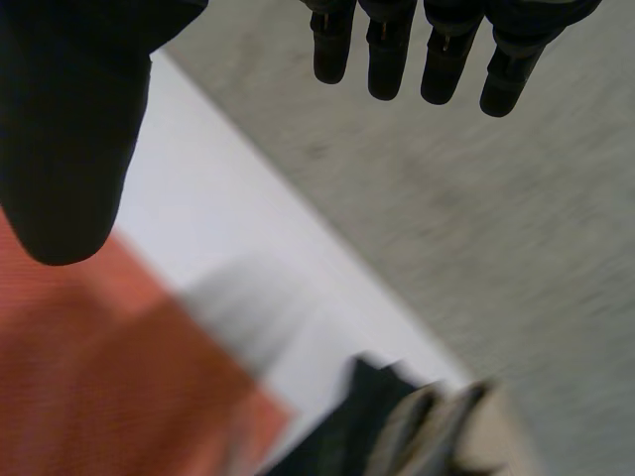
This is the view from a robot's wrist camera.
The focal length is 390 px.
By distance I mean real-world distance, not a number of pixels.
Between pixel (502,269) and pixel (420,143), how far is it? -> 21.3 cm
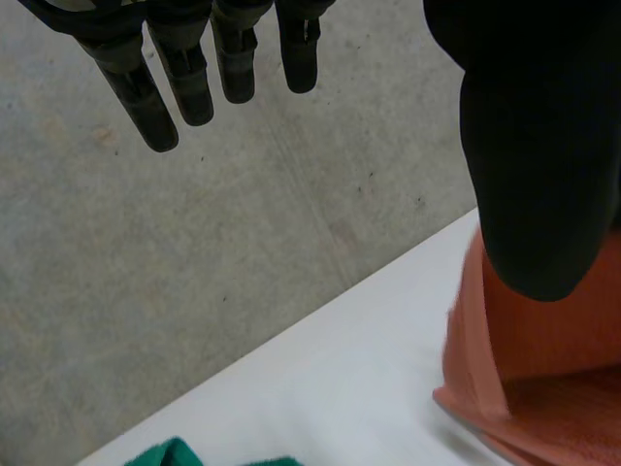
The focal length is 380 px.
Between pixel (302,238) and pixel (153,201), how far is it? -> 25.1 cm
